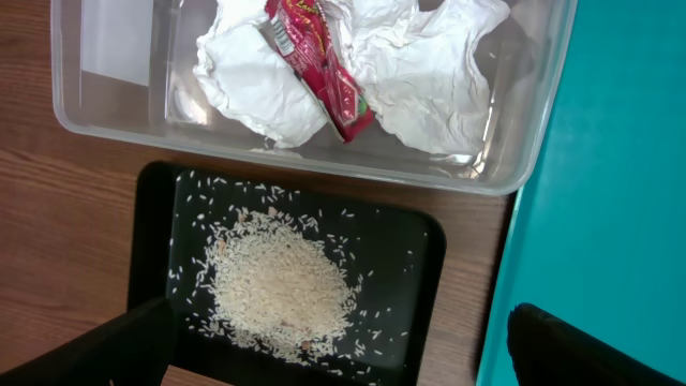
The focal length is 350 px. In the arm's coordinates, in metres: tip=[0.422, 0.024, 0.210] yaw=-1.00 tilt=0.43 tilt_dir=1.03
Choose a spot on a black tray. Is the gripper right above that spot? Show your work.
Black tray: pixel (393, 231)
Going straight down, the gripper lands at: (391, 214)
Error right in the picture ≈ 0.002 m
Error up in the picture ≈ -0.015 m
Picture right, in the arm's axes = (cos(yaw), sin(yaw)) = (cos(-1.00), sin(-1.00)) = (0.540, -0.841)
Picture up, in the arm's axes = (-sin(yaw), cos(yaw)) = (0.841, 0.540)
Move = error right × picture right + error up × picture up = 0.002 × (0.540, -0.841) + (-0.015) × (0.841, 0.540) = (-0.012, -0.010) m
Target = tip + move = (0.422, 0.024) + (-0.012, -0.010) = (0.410, 0.014) m
Length of the move = √((-0.012)² + (-0.010)²) = 0.016 m
Lined up (within 0.02 m)? 0.016 < 0.02, so yes
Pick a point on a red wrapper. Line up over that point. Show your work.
Red wrapper: pixel (298, 23)
Going straight down, the gripper lands at: (391, 214)
Error right in the picture ≈ -0.072 m
Error up in the picture ≈ 0.151 m
Picture right, in the arm's axes = (cos(yaw), sin(yaw)) = (cos(-1.00), sin(-1.00)) = (0.540, -0.841)
Picture up, in the arm's axes = (-sin(yaw), cos(yaw)) = (0.841, 0.540)
Move = error right × picture right + error up × picture up = -0.072 × (0.540, -0.841) + 0.151 × (0.841, 0.540) = (0.088, 0.142) m
Target = tip + move = (0.422, 0.024) + (0.088, 0.142) = (0.510, 0.166) m
Length of the move = √(0.088² + 0.142²) = 0.167 m
Lined up already (within 0.02 m)? 0.167 ≥ 0.02, so no
